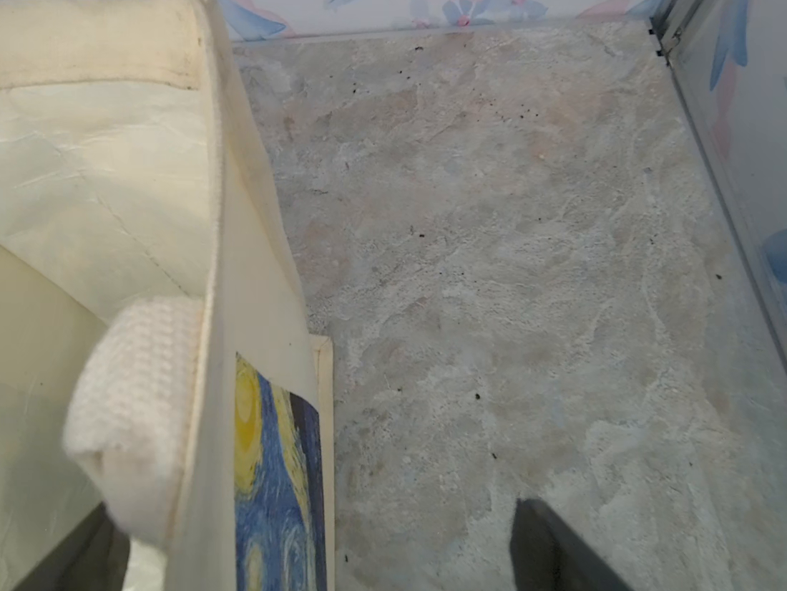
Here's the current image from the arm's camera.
Where does the handle at (134,401) sit laterally compared with the fingertips? Tell me briefly.
=> About 0.03m left.
Vertically, in the gripper's view, how far is the handle at (134,401) from the jaws' center line? Tell me briefly.
=> Target offset 0.03m up.
